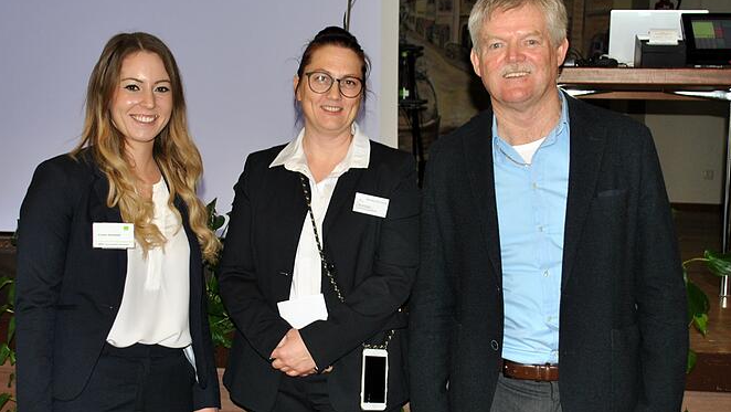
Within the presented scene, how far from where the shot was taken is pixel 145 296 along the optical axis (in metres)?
2.13

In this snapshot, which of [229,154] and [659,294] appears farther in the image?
[229,154]

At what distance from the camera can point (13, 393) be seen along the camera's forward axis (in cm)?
345

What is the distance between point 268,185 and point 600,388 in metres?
0.98

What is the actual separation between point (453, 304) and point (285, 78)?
2447 millimetres

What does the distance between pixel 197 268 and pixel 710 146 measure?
9.35 m

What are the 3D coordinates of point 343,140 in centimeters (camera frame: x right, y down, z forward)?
(-6, -17, 230)

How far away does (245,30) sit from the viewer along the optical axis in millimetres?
4282

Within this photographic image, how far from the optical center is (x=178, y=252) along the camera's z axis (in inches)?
86.8

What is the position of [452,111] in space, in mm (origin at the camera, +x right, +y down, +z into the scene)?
(1036, -1135, 10381)

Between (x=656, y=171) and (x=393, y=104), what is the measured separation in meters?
2.37

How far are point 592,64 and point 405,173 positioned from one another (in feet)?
6.78

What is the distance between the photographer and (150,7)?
433cm

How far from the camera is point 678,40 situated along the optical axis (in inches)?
167

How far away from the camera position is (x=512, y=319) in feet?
6.45

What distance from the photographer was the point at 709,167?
10425mm

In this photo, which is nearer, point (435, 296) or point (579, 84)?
point (435, 296)

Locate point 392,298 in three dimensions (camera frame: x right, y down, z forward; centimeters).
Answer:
(7, 23, 214)

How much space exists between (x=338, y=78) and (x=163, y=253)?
2.04ft

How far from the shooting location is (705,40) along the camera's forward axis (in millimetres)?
3987

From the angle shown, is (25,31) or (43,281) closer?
(43,281)

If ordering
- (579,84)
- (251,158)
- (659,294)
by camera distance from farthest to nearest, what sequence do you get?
(579,84), (251,158), (659,294)

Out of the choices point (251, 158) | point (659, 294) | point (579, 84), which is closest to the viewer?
point (659, 294)
